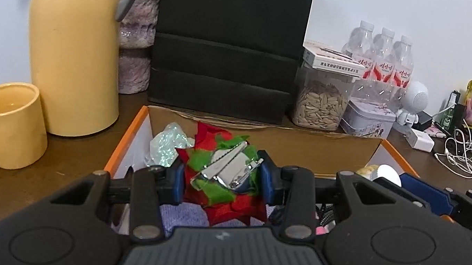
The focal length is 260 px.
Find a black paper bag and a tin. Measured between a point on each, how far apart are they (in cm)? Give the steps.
Black paper bag: at (233, 26), depth ~ 42.0 cm
Tin: at (370, 119), depth ~ 44.1 cm
Offset in the image plane ~ 31.4 cm
Depth offset = 44.1 - 42.0 = 2.1 cm
Distance = sqrt(offset in the image plane**2 + depth offset**2) = sqrt(31.4**2 + 2.1**2) = 31.5 cm
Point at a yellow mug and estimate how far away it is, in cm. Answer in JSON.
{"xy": [6, 126], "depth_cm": 20.6}
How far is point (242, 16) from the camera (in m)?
0.413
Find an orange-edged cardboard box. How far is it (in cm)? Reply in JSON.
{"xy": [296, 143], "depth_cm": 31.2}
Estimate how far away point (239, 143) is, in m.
0.137
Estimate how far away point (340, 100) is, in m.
0.448
